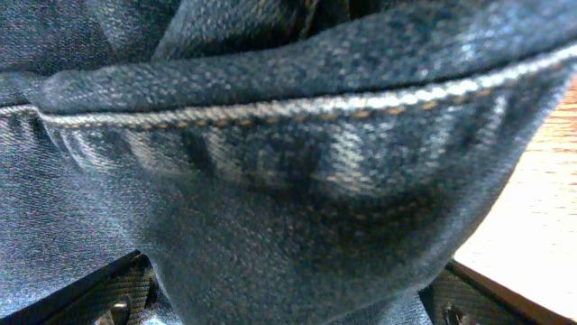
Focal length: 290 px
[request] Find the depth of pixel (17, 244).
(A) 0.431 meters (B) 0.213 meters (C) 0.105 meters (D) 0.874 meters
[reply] C
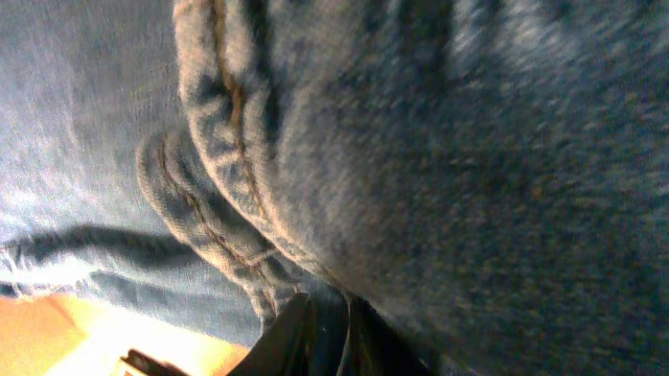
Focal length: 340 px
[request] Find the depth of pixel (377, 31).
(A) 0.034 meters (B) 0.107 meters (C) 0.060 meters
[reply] C
